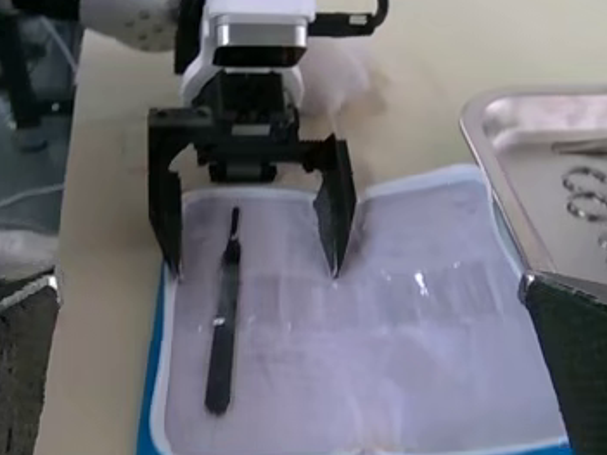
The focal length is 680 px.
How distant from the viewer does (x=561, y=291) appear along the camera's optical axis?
94mm

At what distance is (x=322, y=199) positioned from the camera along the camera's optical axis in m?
0.35

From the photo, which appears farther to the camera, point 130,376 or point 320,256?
point 320,256

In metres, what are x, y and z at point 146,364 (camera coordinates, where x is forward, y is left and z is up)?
(0.296, 0.071, -0.061)

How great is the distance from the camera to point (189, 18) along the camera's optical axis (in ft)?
1.22

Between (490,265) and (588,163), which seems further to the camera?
(588,163)

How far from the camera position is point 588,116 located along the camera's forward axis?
44.0cm

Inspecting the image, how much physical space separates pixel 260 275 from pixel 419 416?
100 mm

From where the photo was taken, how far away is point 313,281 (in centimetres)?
33.0

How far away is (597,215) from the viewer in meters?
0.39

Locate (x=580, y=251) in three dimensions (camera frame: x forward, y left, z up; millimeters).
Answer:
(368, -143, -13)

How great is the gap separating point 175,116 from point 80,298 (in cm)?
10.1

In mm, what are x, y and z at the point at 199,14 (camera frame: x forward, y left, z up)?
(371, 58, 117)

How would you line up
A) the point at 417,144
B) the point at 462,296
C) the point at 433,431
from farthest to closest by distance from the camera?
1. the point at 417,144
2. the point at 462,296
3. the point at 433,431

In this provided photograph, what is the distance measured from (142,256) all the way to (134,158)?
81 mm

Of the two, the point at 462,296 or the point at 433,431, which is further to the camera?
the point at 462,296

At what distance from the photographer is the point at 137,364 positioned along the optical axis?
11.62 inches

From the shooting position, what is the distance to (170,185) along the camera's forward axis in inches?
12.93

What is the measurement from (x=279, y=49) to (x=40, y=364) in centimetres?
26.7

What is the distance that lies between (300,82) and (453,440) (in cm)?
19.1

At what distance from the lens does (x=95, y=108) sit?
430 millimetres

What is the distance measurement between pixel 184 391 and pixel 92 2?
233 millimetres

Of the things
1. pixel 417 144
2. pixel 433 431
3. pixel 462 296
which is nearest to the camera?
pixel 433 431
